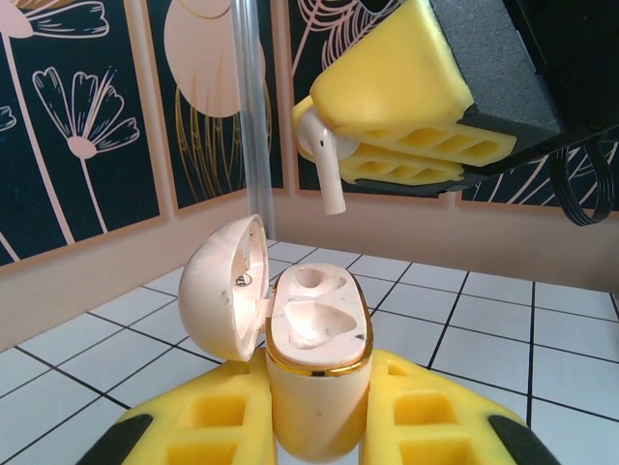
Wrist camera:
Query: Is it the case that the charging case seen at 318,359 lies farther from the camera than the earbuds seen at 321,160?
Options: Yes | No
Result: No
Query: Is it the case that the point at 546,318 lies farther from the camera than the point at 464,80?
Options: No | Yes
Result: Yes
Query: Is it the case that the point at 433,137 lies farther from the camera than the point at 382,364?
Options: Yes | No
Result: Yes
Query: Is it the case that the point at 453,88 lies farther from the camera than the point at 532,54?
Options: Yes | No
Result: No
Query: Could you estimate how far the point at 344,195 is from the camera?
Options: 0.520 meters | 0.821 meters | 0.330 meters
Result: 0.821 meters
